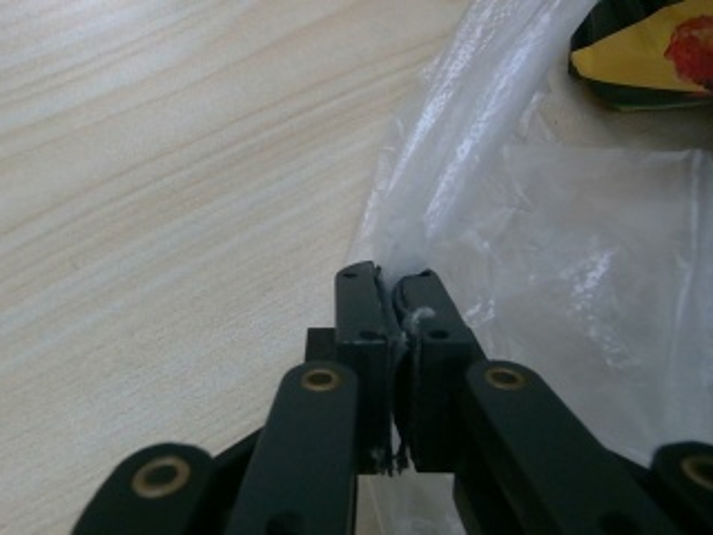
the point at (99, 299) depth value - 119 mm
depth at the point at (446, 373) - 78 mm
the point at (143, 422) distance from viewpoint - 110 mm
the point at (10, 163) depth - 132 mm
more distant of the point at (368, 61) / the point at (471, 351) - the point at (368, 61)
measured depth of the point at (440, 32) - 161 mm
